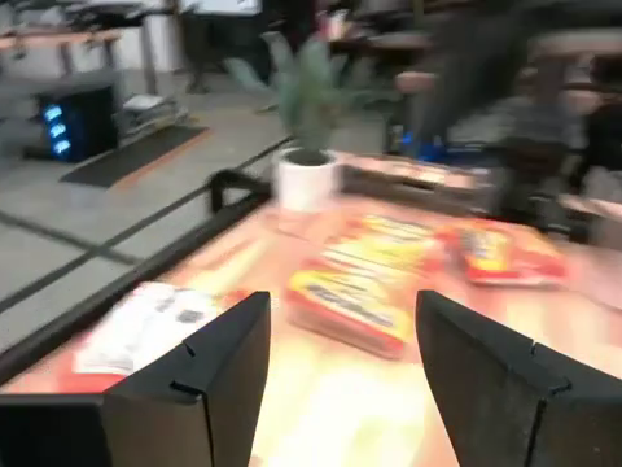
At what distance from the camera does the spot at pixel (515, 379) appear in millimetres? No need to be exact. Roughly 64mm from the viewpoint.
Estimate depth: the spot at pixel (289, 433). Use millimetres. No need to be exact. The spot at pixel (289, 433) sits about 322mm away.
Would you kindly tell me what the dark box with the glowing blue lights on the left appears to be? It looks like a desktop computer tower.
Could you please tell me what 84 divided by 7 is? It is 12.
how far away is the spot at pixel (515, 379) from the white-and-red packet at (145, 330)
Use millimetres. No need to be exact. 359mm or so.
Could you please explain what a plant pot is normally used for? It is normally used for holding soil and growing a plant.
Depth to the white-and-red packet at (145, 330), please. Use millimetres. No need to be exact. The depth is 369mm.
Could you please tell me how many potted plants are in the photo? Just one.
